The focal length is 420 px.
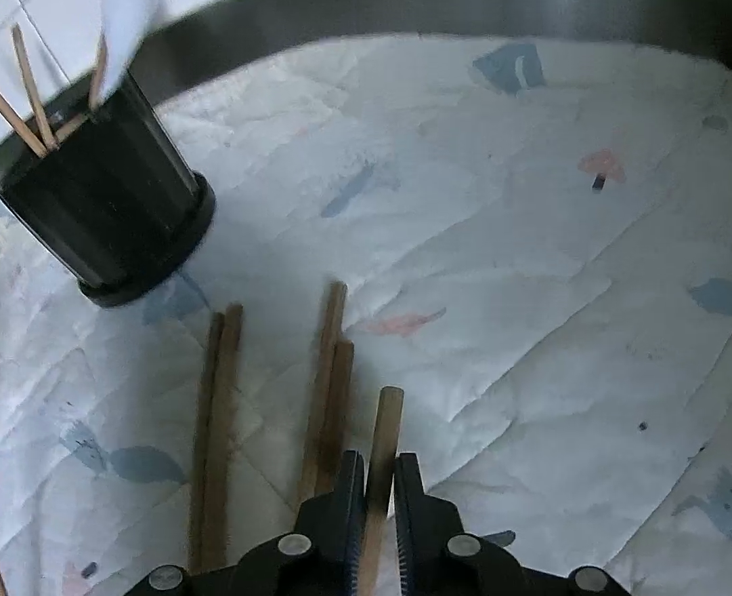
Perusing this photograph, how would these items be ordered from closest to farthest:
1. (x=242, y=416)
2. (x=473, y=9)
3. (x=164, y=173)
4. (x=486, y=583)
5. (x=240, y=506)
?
(x=486, y=583) < (x=240, y=506) < (x=242, y=416) < (x=164, y=173) < (x=473, y=9)

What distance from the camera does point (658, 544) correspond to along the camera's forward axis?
0.09 meters

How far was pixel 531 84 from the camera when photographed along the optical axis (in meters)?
0.23

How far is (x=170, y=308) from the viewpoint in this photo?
0.21m

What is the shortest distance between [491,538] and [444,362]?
6.7 cm

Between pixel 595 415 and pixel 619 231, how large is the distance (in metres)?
0.09

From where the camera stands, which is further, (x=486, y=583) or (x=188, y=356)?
(x=188, y=356)

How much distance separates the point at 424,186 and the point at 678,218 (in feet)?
0.44

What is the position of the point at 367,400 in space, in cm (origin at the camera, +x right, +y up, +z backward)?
(0.0, -3.8, -15.2)

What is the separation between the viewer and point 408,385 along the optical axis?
152 mm

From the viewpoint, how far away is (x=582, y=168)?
0.20 meters

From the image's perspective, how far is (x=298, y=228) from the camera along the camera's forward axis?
0.22 meters

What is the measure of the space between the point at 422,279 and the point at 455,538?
0.395 feet

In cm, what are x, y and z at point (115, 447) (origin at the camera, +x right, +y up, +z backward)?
(-12.5, -6.9, -16.8)

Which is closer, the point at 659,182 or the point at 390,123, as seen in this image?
the point at 659,182

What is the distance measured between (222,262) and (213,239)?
0.03m

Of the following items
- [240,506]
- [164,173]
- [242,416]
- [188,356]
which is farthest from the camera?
[164,173]

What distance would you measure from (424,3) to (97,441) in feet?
1.10

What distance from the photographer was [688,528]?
0.09 meters

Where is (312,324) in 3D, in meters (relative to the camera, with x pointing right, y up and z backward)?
(-0.023, -0.011, -0.180)

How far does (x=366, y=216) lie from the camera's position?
0.695ft

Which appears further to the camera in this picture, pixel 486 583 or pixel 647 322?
pixel 647 322

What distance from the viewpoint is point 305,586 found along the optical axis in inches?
2.44
